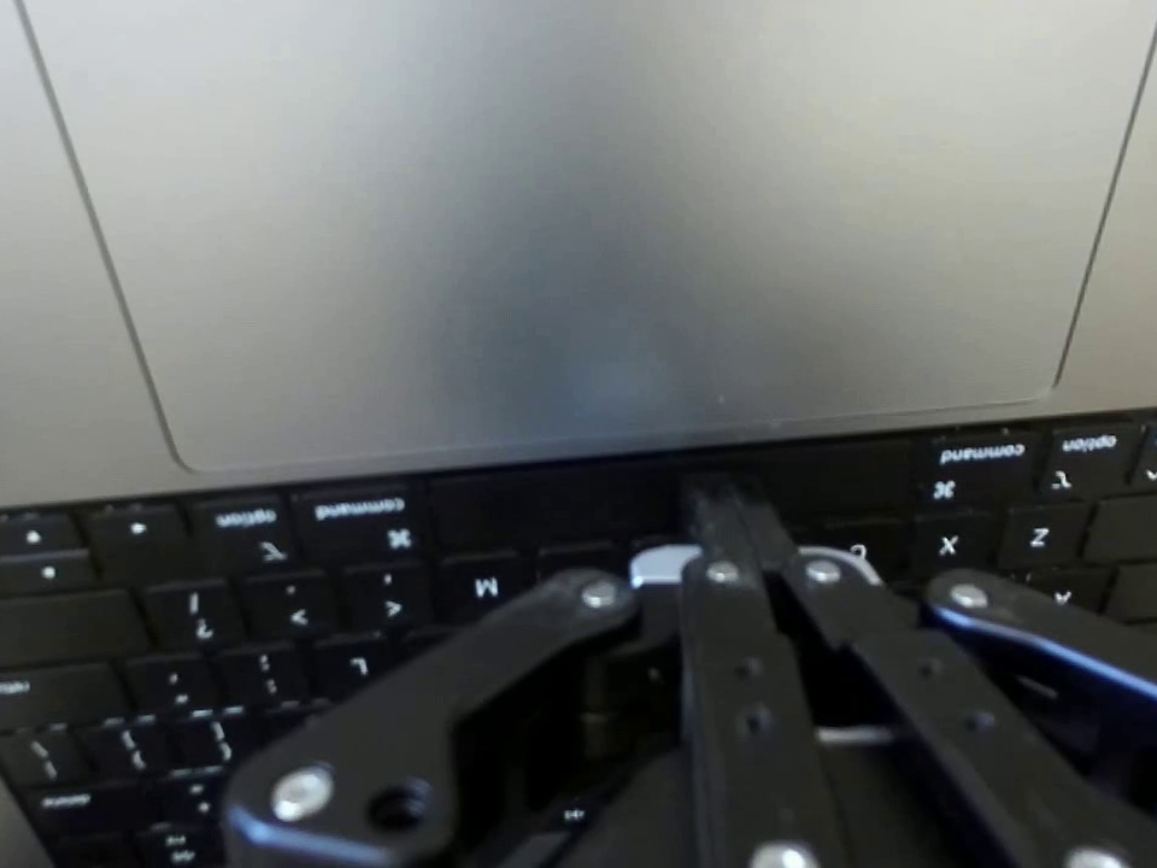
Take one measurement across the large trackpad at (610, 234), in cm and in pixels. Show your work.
Actual size ~ 15.9 cm
Opposite edges: (104, 234), (1093, 234)
Apparent size = 1093 - 104 = 989 px
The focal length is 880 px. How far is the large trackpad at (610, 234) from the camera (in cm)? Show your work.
Distance = focal length * actual size / apparent size = 880 * 15.9 / 989 = 14.1 cm
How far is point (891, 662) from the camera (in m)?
0.099
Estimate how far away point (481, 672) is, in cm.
10.3
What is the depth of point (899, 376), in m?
0.160
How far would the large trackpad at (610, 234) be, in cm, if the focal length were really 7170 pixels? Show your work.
Distance = focal length * actual size / apparent size = 7170 * 15.9 / 989 = 115.3 cm
